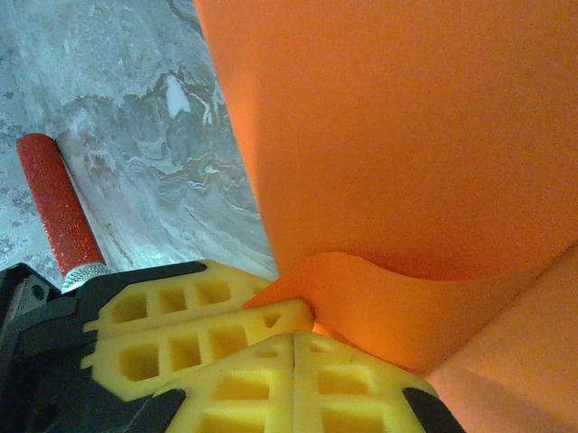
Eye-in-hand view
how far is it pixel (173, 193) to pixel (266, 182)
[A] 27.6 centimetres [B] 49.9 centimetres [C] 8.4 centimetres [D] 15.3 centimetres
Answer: [C] 8.4 centimetres
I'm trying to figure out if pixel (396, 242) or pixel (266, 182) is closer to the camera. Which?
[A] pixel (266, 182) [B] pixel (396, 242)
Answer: [B] pixel (396, 242)
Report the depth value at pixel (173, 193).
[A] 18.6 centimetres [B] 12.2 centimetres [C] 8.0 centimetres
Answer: [A] 18.6 centimetres
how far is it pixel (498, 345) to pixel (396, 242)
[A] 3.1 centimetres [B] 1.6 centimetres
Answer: [A] 3.1 centimetres
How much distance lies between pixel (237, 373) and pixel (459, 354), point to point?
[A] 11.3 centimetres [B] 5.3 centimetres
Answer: [B] 5.3 centimetres
